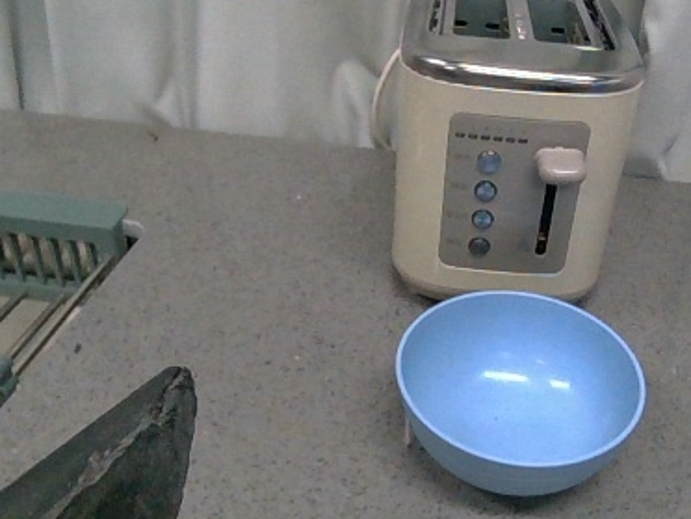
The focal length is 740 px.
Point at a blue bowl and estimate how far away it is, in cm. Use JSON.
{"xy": [524, 391], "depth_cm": 46.1}
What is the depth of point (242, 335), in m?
0.499
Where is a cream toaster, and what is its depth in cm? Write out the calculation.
Pixel: (511, 79)
Edges: (392, 132), (627, 136)
Span in the image = sqrt((627 - 392)^2 + (136 - 132)^2) = 235 px
True span ≈ 14.9 cm
Distance from the camera = focal length * true span / span in the image = 740 * 14.9 / 235 = 46.9 cm
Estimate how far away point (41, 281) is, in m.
0.634
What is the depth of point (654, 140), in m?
0.693
